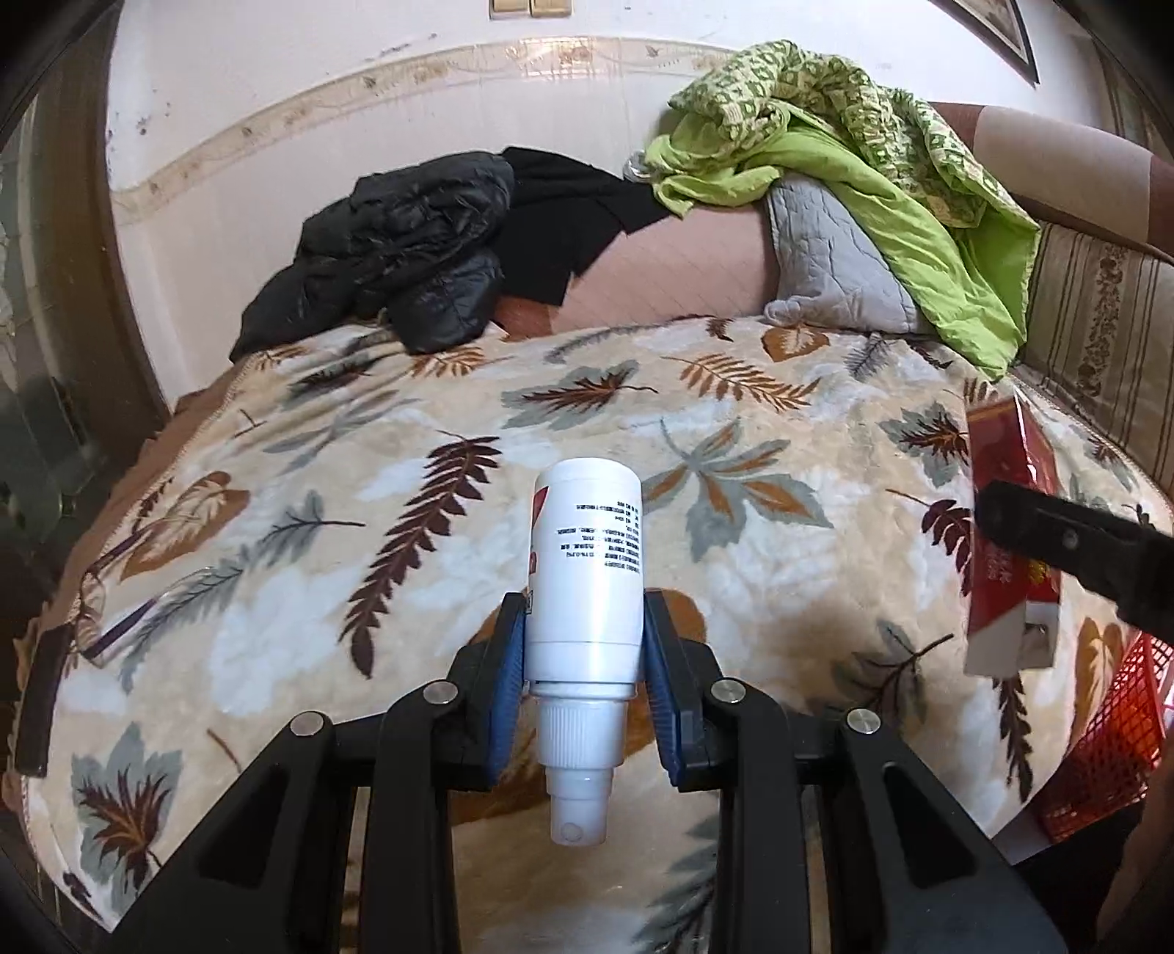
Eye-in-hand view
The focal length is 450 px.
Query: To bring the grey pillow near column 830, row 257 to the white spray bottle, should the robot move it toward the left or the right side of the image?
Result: left
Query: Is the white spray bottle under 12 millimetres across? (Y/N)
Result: N
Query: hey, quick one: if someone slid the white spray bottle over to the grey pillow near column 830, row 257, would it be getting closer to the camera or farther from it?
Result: farther
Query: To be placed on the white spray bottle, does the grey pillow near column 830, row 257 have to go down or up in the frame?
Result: down
